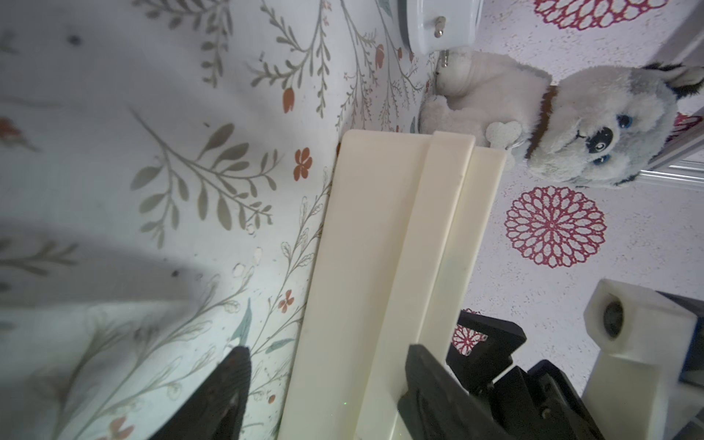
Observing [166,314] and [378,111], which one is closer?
[166,314]

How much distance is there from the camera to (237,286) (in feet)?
0.374

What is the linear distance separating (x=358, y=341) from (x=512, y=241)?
27.55 inches

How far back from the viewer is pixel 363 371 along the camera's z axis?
0.483 ft

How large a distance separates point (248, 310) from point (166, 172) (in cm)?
7.4

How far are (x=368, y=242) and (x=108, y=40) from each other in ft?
0.421

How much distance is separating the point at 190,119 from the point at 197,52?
0.019 metres

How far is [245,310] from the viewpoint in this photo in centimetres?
12.2

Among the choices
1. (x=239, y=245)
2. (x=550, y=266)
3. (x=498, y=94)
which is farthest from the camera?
(x=550, y=266)

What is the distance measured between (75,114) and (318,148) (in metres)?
0.099

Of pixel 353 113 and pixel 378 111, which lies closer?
pixel 353 113

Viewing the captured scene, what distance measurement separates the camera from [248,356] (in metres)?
0.085

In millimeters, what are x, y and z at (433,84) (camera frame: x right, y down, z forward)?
(125, -158, 312)

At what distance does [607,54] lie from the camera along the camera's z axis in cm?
39.3

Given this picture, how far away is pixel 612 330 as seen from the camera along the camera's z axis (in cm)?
12.8

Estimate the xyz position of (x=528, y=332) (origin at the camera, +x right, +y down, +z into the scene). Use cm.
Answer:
(49.4, 27.3, 62.3)

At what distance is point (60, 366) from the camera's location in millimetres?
67

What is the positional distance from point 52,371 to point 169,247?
39 millimetres

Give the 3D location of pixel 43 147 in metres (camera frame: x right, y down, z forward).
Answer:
(-0.065, -0.015, 0.055)

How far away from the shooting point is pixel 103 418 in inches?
3.11

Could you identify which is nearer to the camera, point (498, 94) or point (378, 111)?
point (378, 111)

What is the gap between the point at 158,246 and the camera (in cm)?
8.1

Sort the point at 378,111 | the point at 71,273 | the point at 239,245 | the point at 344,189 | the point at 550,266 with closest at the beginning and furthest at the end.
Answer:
the point at 71,273
the point at 239,245
the point at 344,189
the point at 378,111
the point at 550,266
